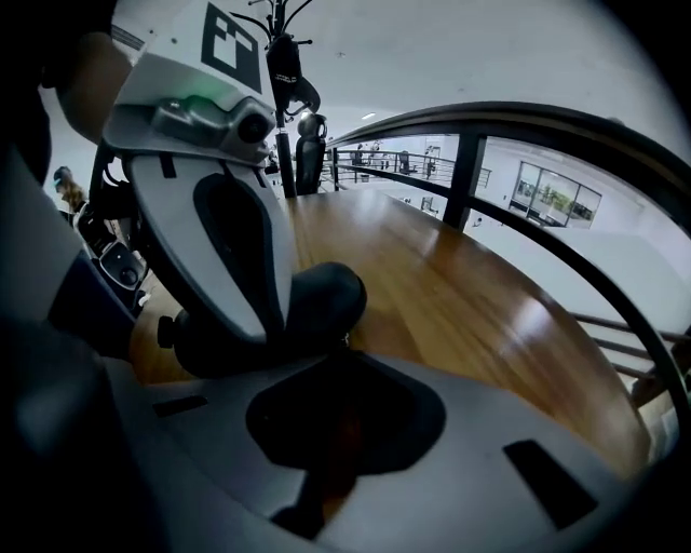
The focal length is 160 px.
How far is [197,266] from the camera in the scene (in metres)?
0.060

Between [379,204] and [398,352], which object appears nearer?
[398,352]

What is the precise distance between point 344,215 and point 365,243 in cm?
15.0

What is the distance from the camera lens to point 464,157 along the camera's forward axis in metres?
0.298

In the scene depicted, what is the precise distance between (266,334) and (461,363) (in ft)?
0.482

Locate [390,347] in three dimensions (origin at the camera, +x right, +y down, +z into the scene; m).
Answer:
(0.034, 0.063, 0.126)

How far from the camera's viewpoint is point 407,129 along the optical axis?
452 mm

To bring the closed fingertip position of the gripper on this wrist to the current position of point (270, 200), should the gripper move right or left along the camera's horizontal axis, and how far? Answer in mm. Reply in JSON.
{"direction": "left", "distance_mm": 54}

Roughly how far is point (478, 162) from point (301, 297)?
0.476 m

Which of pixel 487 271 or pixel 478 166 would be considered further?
pixel 478 166

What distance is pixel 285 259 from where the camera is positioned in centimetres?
10.9

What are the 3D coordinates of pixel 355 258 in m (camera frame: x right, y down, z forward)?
(0.010, -0.019, 0.230)

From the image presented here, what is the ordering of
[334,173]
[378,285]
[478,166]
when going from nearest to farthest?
[378,285], [478,166], [334,173]

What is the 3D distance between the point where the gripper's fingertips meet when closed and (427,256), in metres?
0.190

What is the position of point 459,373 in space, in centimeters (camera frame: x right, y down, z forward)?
(8.8, 8.0, 10.2)

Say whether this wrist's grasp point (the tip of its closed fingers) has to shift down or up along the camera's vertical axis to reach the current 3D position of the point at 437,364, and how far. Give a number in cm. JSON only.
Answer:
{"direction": "down", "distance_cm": 2.1}

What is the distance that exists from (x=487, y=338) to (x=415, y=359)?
3.12 inches

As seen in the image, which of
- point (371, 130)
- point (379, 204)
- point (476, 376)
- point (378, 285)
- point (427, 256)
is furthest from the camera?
point (371, 130)

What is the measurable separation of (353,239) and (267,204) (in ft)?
0.594

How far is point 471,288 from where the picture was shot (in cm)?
17.2

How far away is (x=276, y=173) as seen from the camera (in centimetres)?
168.4

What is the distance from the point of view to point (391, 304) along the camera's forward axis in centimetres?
16.2

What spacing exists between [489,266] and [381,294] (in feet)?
0.614

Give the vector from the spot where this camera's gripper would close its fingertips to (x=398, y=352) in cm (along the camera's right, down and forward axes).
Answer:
(4.8, 1.3, 1.5)

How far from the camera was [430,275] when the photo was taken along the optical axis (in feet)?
0.637

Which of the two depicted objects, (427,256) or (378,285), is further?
(427,256)

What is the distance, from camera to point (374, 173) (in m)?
0.832
